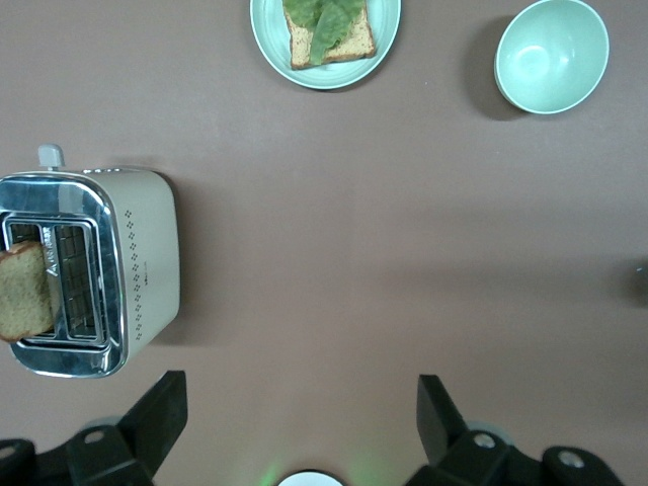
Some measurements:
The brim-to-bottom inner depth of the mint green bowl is 4 centimetres.
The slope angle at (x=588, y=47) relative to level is 51 deg.
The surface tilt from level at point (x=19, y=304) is 61 deg.
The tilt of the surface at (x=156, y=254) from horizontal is 89 deg.
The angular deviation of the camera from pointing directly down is 13 deg.
